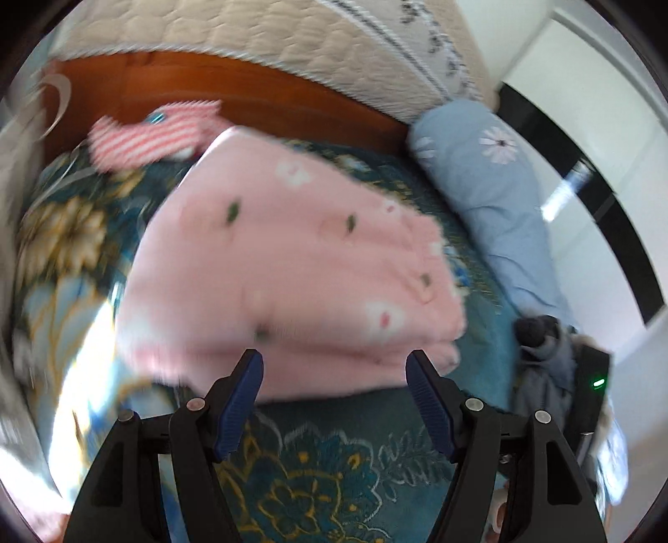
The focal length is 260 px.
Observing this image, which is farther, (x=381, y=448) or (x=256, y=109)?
(x=256, y=109)

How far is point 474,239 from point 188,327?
0.678m

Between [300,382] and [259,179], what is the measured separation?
0.488 feet

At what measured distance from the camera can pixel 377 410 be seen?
0.191 meters

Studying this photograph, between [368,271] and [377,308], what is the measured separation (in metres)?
0.037

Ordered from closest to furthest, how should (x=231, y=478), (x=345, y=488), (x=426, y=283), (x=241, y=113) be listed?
(x=231, y=478) < (x=345, y=488) < (x=426, y=283) < (x=241, y=113)

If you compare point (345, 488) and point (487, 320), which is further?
point (487, 320)

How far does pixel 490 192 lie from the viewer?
0.547 m

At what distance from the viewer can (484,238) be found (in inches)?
22.38

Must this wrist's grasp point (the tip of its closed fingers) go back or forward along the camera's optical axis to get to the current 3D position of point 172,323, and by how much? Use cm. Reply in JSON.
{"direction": "back", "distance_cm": 2.1}

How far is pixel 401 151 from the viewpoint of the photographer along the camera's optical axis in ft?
2.460

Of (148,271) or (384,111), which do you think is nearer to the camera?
(148,271)

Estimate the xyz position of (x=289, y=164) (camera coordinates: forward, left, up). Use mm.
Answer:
(203, 37, 106)

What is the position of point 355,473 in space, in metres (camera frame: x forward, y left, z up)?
(0.147, -0.016, -0.133)

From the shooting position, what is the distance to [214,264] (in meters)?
0.133

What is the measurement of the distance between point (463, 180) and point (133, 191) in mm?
700

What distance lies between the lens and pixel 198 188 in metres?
0.151

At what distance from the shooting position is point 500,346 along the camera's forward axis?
0.367 m

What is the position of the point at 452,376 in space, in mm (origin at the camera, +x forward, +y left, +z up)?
(265, -141, -105)

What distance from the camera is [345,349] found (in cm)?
16.2

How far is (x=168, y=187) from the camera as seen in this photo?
0.211 meters

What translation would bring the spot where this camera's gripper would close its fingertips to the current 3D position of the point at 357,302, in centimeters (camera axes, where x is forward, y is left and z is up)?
(3.3, -1.6, 2.5)

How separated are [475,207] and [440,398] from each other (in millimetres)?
647

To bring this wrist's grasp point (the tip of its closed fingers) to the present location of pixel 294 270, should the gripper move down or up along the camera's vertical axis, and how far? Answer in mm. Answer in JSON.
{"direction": "up", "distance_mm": 45}

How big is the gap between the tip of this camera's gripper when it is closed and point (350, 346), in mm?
33

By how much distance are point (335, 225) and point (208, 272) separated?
112 millimetres

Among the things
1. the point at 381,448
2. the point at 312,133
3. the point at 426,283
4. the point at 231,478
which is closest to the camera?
the point at 231,478
